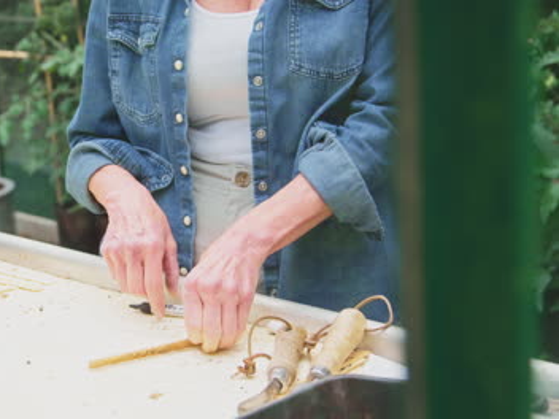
As far as I can tell, the jacket cuff located at (340, 183) is 5.6 ft from the camera.
From the viewpoint of this photo, the jacket pocket located at (134, 65) is 6.3 ft away.
The estimated depth of the surface at (404, 35) from the camera is 2.9 ft.
The surface at (91, 162) is farther from the camera than the surface at (459, 253) by 3.3 ft.
The z-distance from the camera to the surface at (67, 361) is 5.4 ft.
The Euclidean distance from the jacket pocket located at (134, 65) to the jacket cuff located at (340, 183) measures 1.2 ft.
